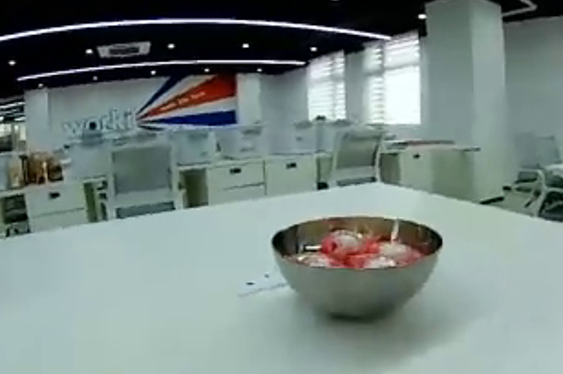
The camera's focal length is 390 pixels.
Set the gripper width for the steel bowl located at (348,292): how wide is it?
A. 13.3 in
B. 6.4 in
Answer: B.
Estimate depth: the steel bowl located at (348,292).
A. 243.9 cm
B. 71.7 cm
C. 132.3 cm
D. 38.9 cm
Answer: D.
